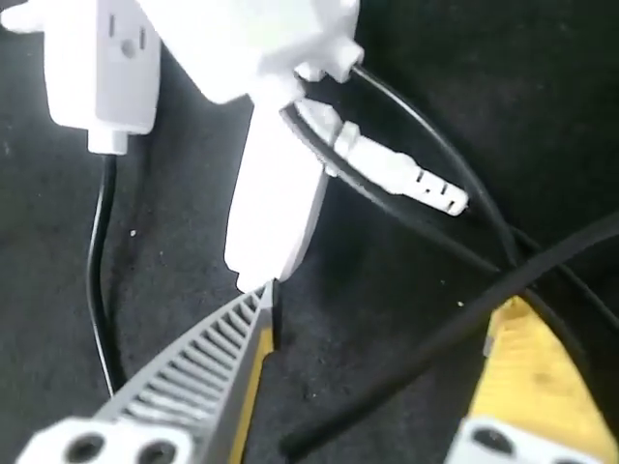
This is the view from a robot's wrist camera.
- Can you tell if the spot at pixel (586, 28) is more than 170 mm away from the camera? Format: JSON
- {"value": false}
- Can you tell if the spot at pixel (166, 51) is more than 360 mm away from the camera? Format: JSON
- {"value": false}
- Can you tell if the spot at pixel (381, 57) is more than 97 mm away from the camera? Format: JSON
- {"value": true}
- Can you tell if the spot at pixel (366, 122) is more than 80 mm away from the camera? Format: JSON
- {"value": true}
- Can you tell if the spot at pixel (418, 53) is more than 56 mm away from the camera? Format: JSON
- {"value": true}
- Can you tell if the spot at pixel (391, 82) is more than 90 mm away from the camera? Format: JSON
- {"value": true}
